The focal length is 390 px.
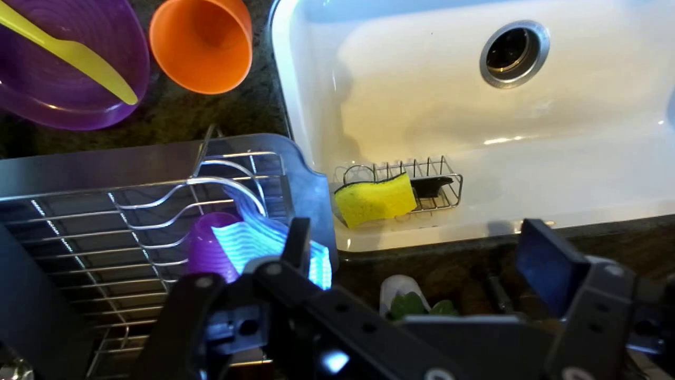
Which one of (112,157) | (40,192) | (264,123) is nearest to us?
(40,192)

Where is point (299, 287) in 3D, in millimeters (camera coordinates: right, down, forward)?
(-11, 26, 105)

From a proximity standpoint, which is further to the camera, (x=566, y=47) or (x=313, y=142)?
(x=566, y=47)

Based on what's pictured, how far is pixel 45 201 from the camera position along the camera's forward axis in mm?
434

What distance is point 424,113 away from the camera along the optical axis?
69.6cm

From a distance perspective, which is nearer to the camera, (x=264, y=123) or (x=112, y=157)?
(x=112, y=157)

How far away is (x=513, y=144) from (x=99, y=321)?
764 mm

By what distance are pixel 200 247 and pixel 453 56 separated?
1.612ft

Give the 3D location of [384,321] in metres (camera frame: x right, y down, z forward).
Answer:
(0.010, 0.029, 0.086)

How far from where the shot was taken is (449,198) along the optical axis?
65.1cm

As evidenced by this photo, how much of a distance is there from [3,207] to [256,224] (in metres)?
0.298

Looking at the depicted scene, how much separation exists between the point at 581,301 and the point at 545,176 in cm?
67.3

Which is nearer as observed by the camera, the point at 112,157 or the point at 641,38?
the point at 112,157

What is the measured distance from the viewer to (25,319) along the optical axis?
0.443 m

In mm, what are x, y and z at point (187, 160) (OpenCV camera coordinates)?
(-142, -29, 359)

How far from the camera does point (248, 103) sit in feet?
1.389

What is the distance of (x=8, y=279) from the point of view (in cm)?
42.9

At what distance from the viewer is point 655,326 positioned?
0.111 meters

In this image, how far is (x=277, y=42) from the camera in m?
0.398

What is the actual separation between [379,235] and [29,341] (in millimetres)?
466

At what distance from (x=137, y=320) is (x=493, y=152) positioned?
26.50 inches

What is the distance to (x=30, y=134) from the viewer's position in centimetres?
43.1

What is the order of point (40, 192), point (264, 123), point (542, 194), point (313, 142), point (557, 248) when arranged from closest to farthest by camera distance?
1. point (557, 248)
2. point (40, 192)
3. point (264, 123)
4. point (313, 142)
5. point (542, 194)
